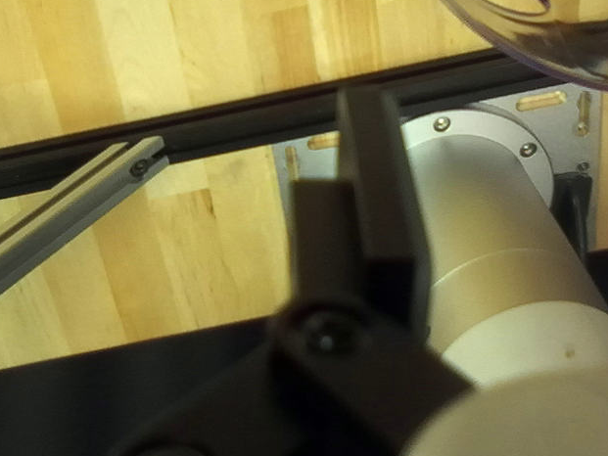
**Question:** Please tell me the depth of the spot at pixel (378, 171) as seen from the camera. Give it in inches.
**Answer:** 4.8in, roughly.

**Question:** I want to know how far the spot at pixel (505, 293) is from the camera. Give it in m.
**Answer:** I'd estimate 0.454m.

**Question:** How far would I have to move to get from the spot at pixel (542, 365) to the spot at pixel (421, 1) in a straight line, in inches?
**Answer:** 8.5in or so.

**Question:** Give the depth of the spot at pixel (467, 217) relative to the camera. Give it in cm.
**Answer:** I'd say 49.5cm.

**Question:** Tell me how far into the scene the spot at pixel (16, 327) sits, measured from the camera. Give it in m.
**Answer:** The depth is 0.630m.

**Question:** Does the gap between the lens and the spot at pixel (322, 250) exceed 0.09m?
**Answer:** yes

